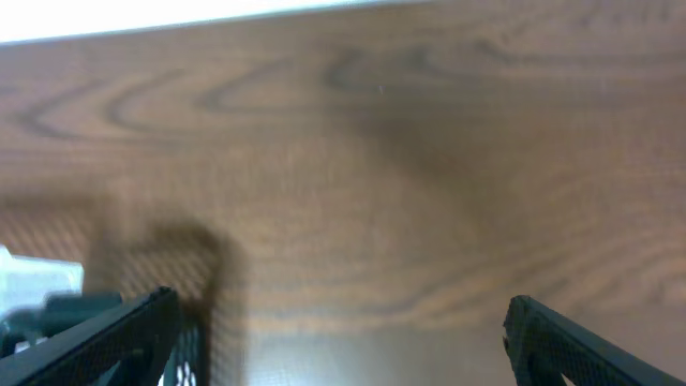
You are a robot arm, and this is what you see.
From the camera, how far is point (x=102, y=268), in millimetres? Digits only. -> 335
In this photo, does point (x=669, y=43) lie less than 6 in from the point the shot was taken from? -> No
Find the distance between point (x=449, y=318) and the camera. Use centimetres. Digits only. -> 31.2
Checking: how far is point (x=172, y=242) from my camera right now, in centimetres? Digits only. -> 33.8
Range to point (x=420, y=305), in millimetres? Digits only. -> 316
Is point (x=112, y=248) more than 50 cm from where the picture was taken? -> No
